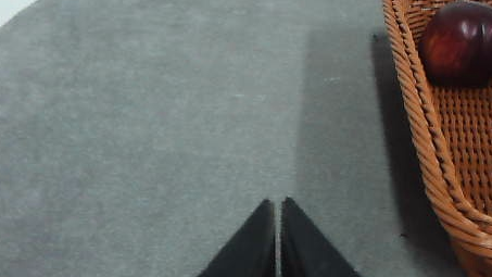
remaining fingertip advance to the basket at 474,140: 19.3 centimeters.
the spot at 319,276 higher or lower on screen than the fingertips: Lower.
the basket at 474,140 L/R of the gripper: Right.
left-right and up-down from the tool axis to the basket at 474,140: Right by 12.9 centimeters, down by 7.3 centimeters.
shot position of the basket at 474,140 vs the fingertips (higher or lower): Higher.
